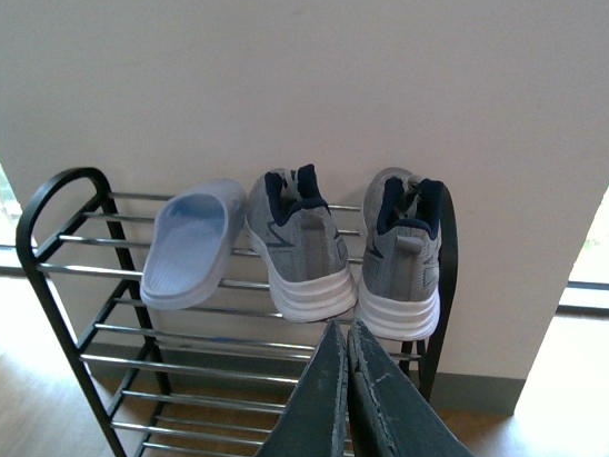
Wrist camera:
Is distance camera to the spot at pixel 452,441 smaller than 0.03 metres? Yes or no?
No.

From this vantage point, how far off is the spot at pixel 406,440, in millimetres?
Roughly 64 millimetres.

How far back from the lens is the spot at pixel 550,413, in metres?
Roughly 0.914 metres.

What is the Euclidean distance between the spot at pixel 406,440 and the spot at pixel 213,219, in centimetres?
Roughly 48.9 centimetres.

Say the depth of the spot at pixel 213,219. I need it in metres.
Roughly 0.535 metres.

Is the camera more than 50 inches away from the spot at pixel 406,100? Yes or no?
No.

